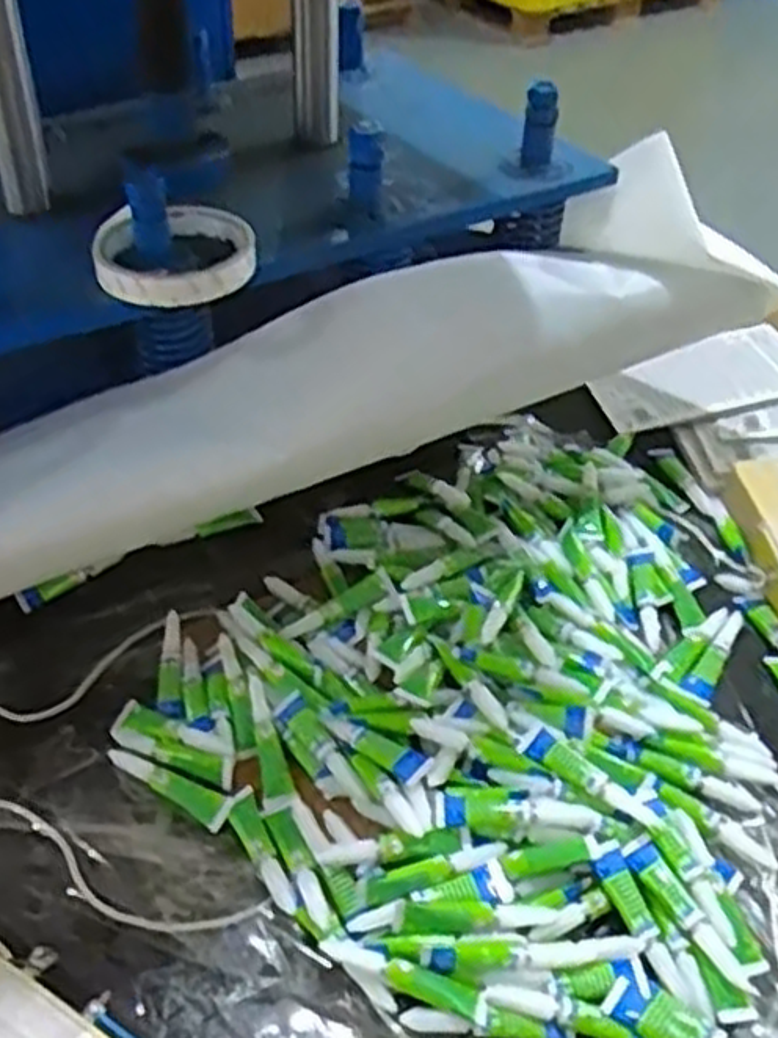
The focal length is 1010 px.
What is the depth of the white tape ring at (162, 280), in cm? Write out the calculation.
Endpoints: (90, 256), (257, 256)
Physical size ≈ 9.4 cm
Size in the image = 257 − 90 = 167 px
Distance from the camera = focal length × physical size / size in the image = 1010 × 9.4 / 167 = 56.9 cm
